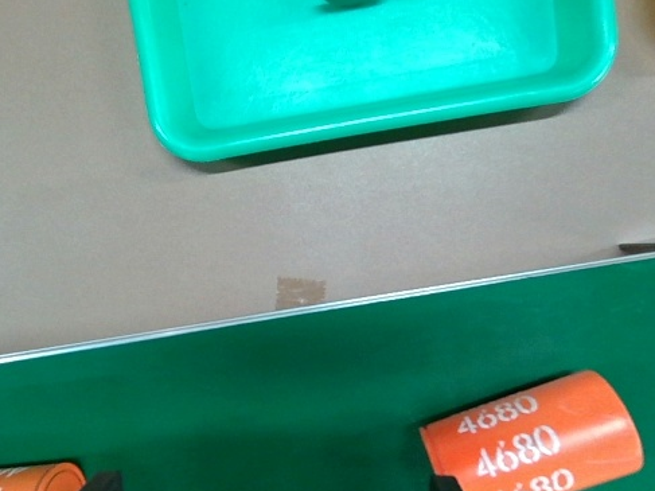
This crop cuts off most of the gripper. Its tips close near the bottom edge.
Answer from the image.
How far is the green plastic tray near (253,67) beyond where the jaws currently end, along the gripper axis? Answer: 162 millimetres
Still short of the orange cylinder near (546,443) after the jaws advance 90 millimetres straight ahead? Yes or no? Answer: No
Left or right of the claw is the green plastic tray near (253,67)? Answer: Left
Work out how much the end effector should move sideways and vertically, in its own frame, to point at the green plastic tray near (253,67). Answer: Left by 24 millimetres and up by 177 millimetres
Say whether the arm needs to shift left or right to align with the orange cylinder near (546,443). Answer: Right
